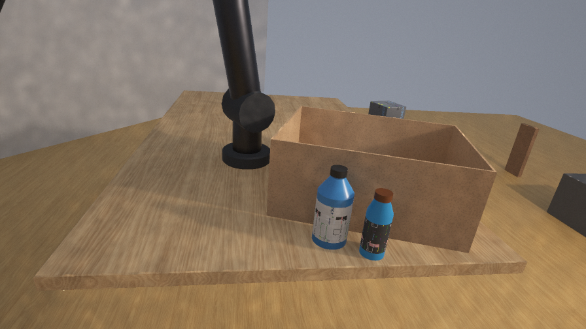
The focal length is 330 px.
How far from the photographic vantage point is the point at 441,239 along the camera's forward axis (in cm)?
63.7

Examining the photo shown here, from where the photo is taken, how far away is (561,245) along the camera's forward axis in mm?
2192

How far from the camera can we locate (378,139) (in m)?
0.890

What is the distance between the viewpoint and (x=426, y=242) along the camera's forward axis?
0.646m

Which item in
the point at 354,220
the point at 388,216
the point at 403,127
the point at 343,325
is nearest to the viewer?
the point at 388,216

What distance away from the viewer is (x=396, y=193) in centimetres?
62.1

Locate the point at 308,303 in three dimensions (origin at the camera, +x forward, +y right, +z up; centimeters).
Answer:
(156.5, 7.2, -65.4)

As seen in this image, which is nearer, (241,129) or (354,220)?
(354,220)

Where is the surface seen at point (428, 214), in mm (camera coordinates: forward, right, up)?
(623, 253, -93)

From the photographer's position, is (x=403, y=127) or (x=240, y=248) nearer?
(x=240, y=248)

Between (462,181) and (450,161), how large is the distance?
0.857ft

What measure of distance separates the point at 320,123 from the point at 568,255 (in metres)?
2.139

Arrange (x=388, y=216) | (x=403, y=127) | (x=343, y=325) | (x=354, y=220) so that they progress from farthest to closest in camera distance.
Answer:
(x=343, y=325), (x=403, y=127), (x=354, y=220), (x=388, y=216)

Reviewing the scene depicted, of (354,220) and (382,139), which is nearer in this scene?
(354,220)

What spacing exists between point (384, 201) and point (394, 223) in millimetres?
114

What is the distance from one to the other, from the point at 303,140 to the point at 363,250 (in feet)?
1.370

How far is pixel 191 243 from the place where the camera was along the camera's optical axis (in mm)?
596

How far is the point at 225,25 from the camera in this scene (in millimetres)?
766

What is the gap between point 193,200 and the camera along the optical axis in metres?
0.733

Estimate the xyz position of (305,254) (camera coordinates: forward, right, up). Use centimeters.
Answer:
(59.2, 2.3, -16.1)

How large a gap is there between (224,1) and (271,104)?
0.859 feet

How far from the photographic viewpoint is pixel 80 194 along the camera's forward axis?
2294 millimetres

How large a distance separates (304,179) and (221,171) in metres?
0.314
